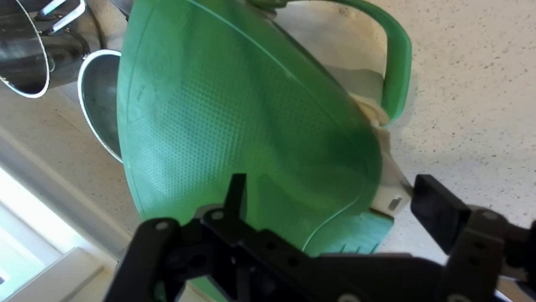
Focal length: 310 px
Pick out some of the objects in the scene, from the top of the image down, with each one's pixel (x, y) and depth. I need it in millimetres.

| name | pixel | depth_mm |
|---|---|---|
| stainless steel cup | [44, 44] | 420 |
| stainless steel cup | [97, 82] | 478 |

